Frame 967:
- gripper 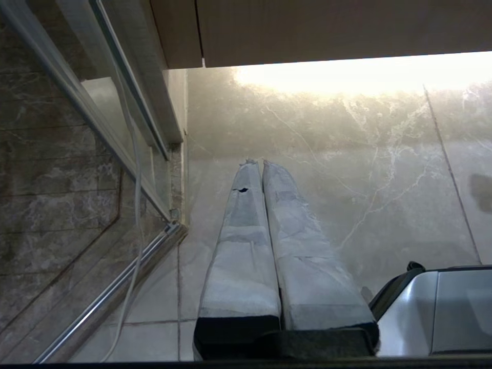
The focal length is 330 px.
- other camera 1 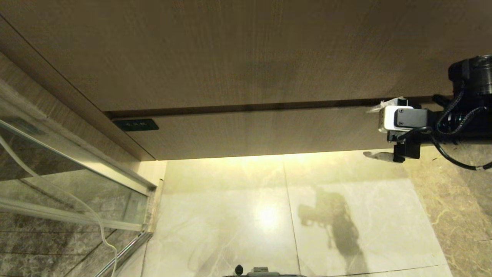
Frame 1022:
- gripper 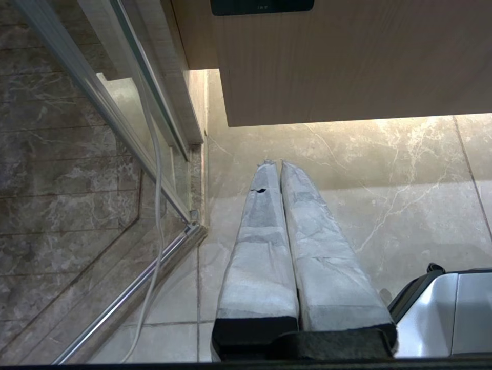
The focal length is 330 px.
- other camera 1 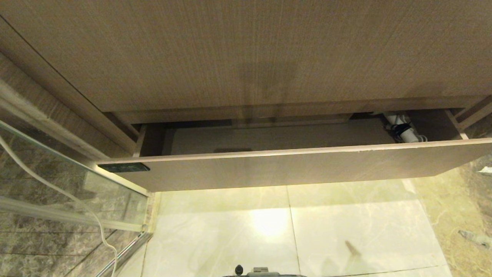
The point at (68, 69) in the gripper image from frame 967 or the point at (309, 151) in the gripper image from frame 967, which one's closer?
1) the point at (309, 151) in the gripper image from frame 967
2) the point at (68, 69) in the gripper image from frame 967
2)
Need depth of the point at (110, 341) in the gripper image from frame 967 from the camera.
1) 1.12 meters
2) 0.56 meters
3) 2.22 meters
2)
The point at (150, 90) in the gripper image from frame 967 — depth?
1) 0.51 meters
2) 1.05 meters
1)
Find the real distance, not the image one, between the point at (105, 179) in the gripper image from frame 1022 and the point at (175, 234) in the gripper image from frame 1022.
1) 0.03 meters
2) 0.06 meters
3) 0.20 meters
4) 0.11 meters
3)
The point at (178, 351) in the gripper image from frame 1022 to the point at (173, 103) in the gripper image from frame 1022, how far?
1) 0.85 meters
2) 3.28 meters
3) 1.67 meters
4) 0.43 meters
4)
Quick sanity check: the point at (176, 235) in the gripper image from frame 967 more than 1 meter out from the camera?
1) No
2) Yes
1)
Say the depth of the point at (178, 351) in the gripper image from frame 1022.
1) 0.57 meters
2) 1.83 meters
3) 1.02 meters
1)
